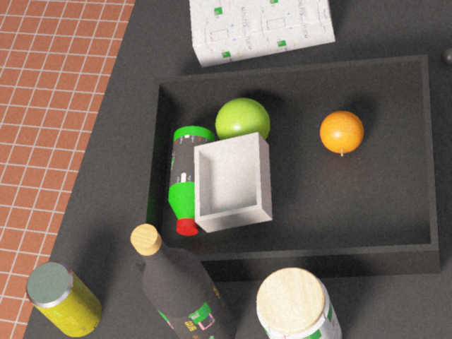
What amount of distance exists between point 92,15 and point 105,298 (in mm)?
1450

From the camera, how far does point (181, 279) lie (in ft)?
3.74

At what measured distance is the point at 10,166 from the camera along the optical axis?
8.242 ft

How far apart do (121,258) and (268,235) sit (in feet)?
0.71

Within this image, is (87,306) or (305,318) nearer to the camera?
(305,318)

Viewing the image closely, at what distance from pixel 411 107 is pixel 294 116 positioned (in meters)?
0.17

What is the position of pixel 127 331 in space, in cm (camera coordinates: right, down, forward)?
(-13.6, 22.4, 136.0)

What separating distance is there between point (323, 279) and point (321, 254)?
0.07 m

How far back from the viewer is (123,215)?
145.2 centimetres

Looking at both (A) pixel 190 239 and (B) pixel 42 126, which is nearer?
(A) pixel 190 239

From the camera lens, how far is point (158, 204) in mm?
1415

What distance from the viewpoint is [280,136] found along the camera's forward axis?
1453 millimetres

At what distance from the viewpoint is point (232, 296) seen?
1.35m

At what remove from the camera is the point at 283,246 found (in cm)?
136.6

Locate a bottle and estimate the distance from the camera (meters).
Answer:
(182,289), 1.146 meters

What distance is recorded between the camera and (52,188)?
2.45m

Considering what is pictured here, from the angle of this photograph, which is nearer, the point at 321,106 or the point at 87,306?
the point at 87,306

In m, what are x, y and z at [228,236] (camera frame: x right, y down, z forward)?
(0.004, 0.094, 1.393)
